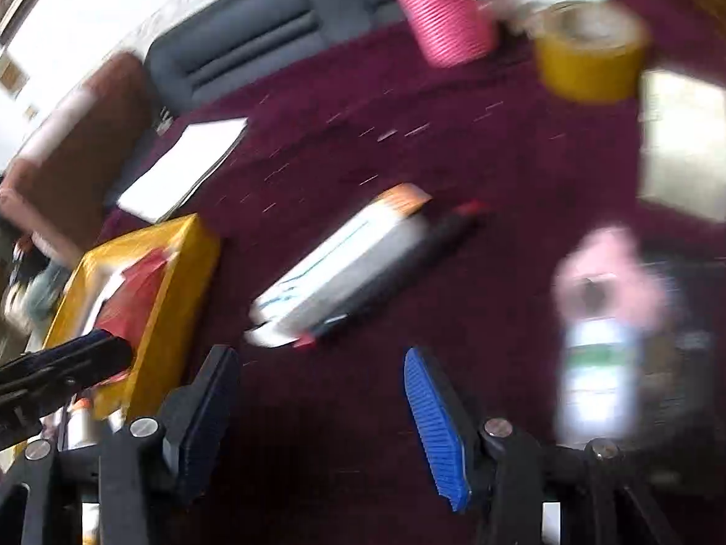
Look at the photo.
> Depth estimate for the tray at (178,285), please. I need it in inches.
~11.9 in
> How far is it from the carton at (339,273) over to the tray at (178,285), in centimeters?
~14.3 cm
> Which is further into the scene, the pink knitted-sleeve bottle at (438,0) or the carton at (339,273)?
The pink knitted-sleeve bottle
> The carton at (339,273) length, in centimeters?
~16.5 cm
